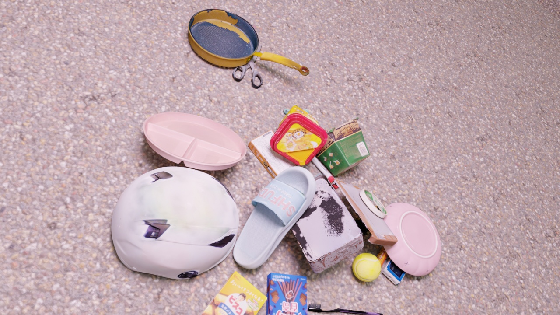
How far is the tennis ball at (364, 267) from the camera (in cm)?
93.1
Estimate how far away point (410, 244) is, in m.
0.99
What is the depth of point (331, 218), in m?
0.84
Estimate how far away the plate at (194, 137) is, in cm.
89.2
